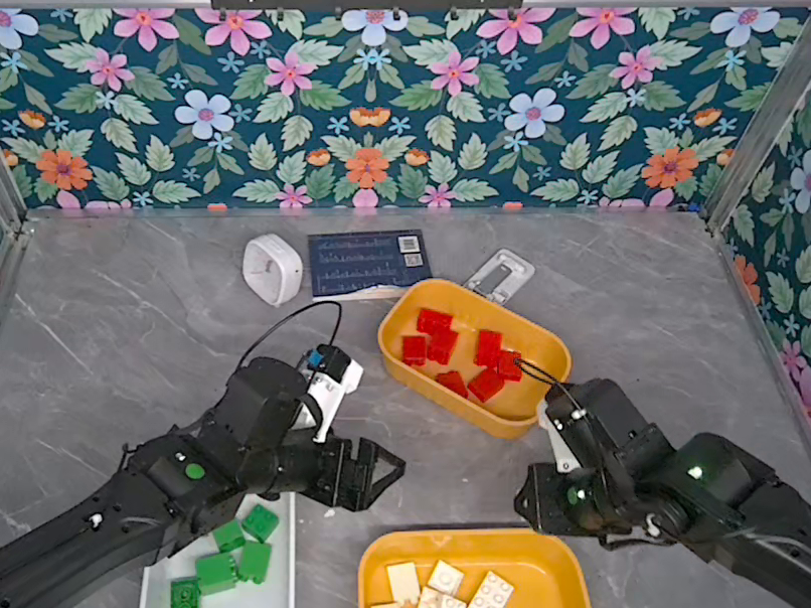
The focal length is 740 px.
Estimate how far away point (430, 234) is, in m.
1.19
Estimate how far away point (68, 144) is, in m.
1.15
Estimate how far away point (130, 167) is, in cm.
118.6
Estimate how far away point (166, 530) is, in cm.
54.5
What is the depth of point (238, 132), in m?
1.14
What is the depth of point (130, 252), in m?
1.18
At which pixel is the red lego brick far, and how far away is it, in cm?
(437, 326), 105.2 cm
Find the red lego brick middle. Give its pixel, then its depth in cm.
(488, 343), 103.5 cm
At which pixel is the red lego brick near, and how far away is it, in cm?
(483, 384), 100.9 cm
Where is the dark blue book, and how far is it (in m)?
(342, 266), 1.139 m
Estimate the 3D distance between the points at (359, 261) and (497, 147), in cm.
28.4
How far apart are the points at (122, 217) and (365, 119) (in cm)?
44.4
